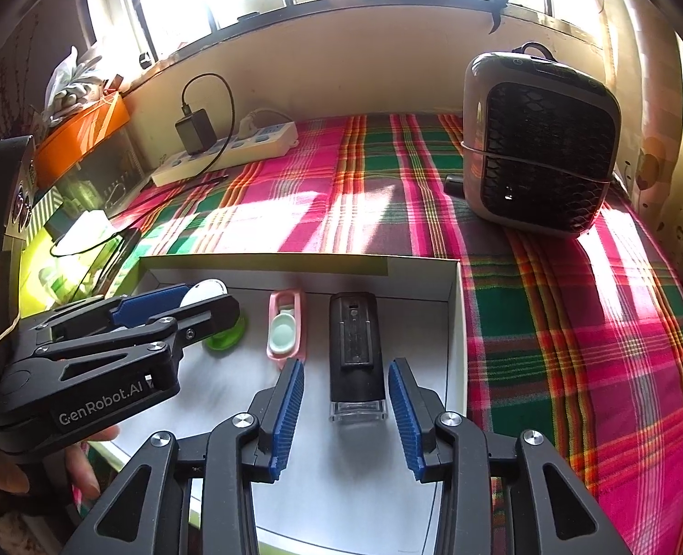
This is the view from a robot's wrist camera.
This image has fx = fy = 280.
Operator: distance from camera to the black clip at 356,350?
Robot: 12.6 cm.
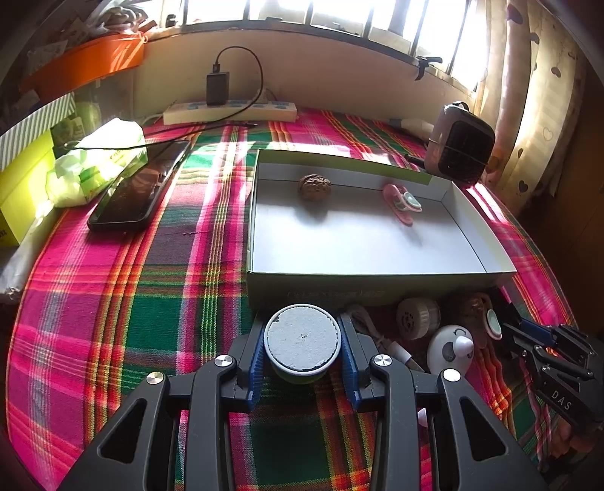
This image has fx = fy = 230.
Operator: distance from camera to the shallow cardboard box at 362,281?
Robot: 12.2 cm.
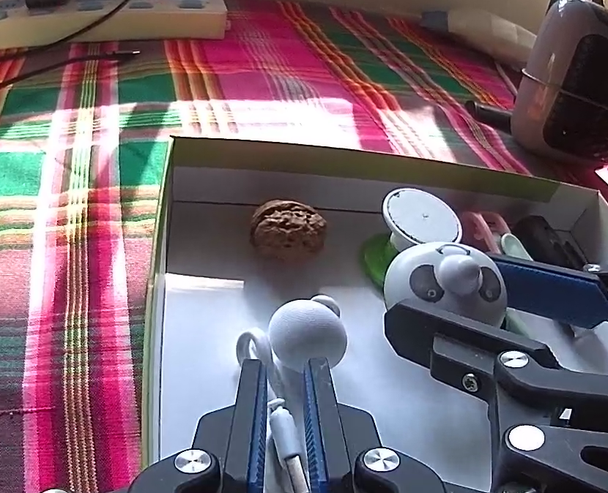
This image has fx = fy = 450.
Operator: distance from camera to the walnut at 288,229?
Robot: 16.6 cm.
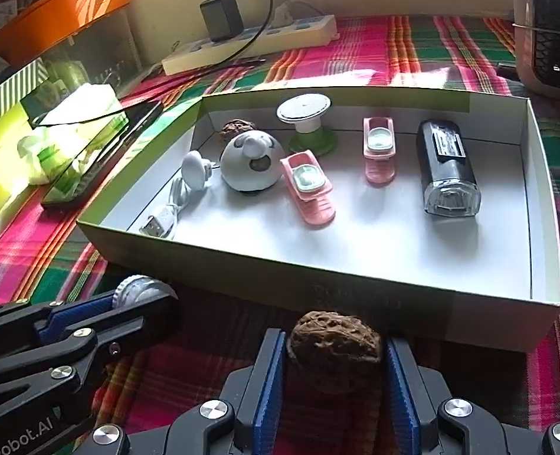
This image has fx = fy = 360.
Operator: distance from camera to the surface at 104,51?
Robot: 51.5 cm.
